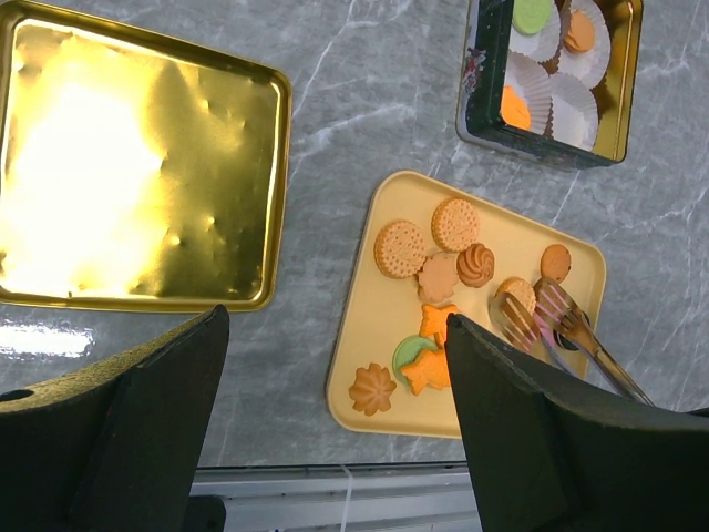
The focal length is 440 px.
How far is point 574,426 to point 556,498 in cm?
Answer: 1.5
how far apart the gold lid at 133,166 and point 544,510
Answer in cm.
Answer: 29.5
Find the distance between the gold lid at 133,166 and the camera. Answer in cm.
Answer: 28.3
